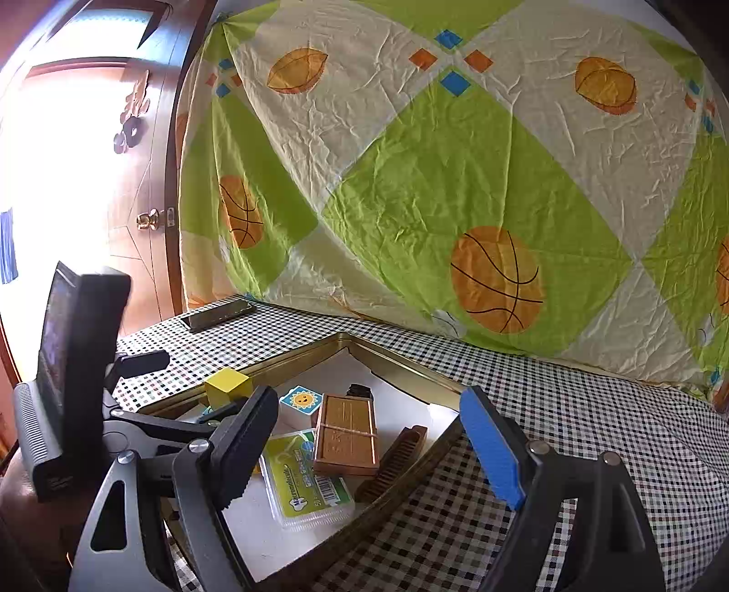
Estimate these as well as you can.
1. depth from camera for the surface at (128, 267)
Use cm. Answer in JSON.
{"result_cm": 77.5}
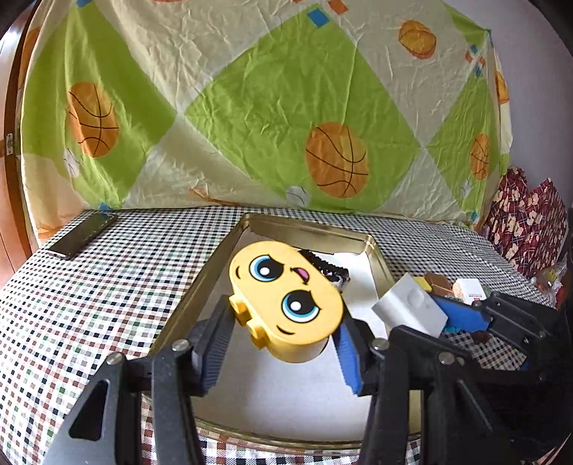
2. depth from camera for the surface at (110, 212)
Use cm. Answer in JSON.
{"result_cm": 38.8}
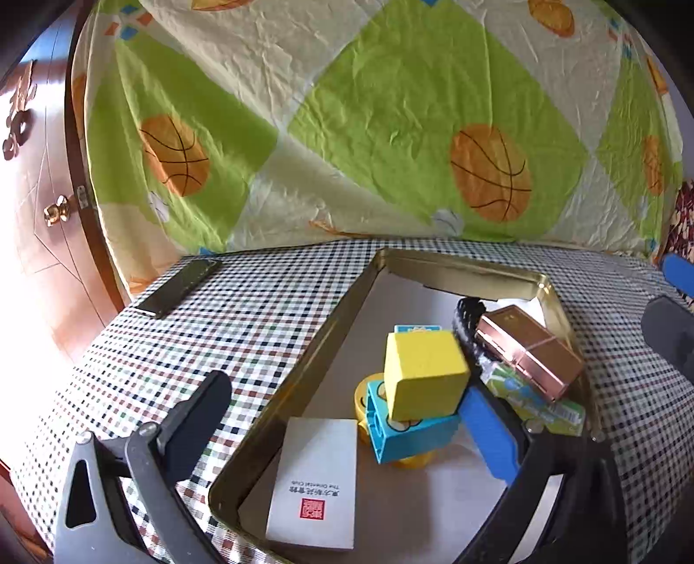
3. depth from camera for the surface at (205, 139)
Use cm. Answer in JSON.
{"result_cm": 32.9}
